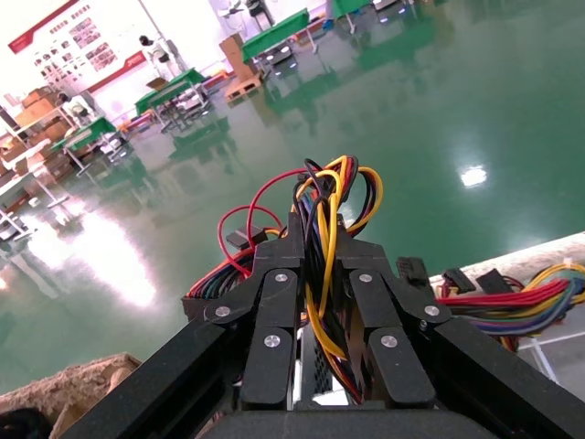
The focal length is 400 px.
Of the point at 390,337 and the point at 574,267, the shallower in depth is the point at 390,337.
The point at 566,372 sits 34.3 centimetres from the camera.
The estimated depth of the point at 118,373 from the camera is 34.2 centimetres.
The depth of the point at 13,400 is 38.7 centimetres.
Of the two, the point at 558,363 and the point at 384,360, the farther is the point at 558,363.
